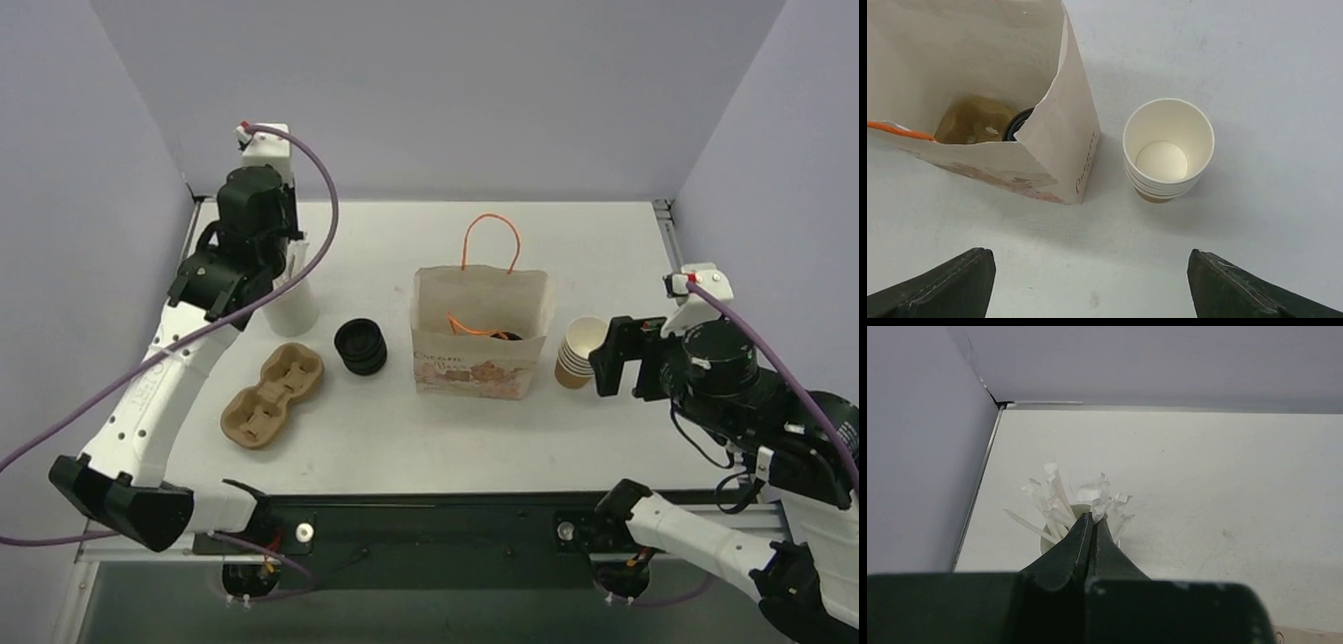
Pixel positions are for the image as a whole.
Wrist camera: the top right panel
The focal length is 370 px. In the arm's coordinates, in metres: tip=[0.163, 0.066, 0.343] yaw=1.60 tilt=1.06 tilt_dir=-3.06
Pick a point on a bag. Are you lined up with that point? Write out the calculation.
Bag: pixel (932, 55)
Where the gripper would land if lowered vertically: (1110, 248)
Error right in the image ≈ -0.193 m
Error up in the image ≈ 0.209 m
Image right, in the arm's axes = (cos(yaw), sin(yaw)) = (cos(1.60), sin(1.60)) = (-0.029, 1.000)
Image up, in the arm's axes = (-sin(yaw), cos(yaw)) = (-1.000, -0.029)
Move = error right · image right + error up · image up = -0.193 · (-0.029, 1.000) + 0.209 · (-1.000, -0.029) = (-0.203, -0.199) m
Target = tip + move = (0.163, 0.066) + (-0.203, -0.199) = (-0.040, -0.133) m
Length of the move = √((-0.203)² + (-0.199)²) = 0.284 m
Lined up (within 0.02 m)? 0.284 ≥ 0.02, so no
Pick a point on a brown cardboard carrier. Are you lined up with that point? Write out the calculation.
Brown cardboard carrier: pixel (972, 121)
Where the gripper would land if lowered vertically: (1110, 248)
Error right in the image ≈ -0.200 m
Error up in the image ≈ 0.181 m
Image right, in the arm's axes = (cos(yaw), sin(yaw)) = (cos(1.60), sin(1.60)) = (-0.029, 1.000)
Image up, in the arm's axes = (-sin(yaw), cos(yaw)) = (-1.000, -0.029)
Move = error right · image right + error up · image up = -0.200 · (-0.029, 1.000) + 0.181 · (-1.000, -0.029) = (-0.175, -0.205) m
Target = tip + move = (0.163, 0.066) + (-0.175, -0.205) = (-0.012, -0.139) m
Length of the move = √((-0.175)² + (-0.205)²) = 0.270 m
Lined up (within 0.02 m)? 0.270 ≥ 0.02, so no
